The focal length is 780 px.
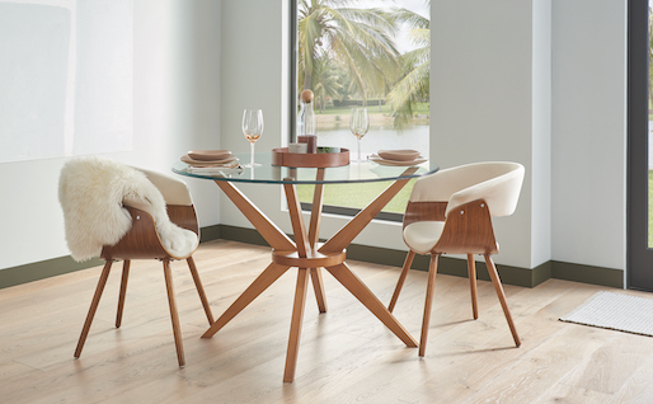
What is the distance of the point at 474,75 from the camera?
458 cm

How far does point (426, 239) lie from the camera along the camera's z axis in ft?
11.1

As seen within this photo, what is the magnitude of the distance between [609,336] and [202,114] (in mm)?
3308

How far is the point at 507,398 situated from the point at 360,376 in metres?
0.57

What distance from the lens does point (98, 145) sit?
15.9 ft

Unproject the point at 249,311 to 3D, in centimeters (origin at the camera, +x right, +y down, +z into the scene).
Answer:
(-39, 55, 395)

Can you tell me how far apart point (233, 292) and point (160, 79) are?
179cm

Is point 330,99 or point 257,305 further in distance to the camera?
point 330,99

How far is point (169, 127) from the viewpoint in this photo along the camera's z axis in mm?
5435

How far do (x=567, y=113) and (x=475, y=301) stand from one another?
148cm

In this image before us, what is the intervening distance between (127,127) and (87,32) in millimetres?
654

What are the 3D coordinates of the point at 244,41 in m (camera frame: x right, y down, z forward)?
(-0.59, -1.16, 5.64)

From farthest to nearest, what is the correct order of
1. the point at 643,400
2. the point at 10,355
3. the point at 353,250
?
the point at 353,250 → the point at 10,355 → the point at 643,400

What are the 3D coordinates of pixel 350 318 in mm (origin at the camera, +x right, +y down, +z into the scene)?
(115, 567, 3807)

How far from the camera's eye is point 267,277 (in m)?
3.46

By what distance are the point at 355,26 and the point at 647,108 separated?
208 cm

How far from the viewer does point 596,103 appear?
442 cm

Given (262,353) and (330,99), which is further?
(330,99)

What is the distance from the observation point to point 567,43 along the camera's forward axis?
4.51 m

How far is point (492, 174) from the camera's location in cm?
368

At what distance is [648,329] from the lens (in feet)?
11.8

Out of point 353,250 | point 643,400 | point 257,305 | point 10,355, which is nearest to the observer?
point 643,400

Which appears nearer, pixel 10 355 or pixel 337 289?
pixel 10 355
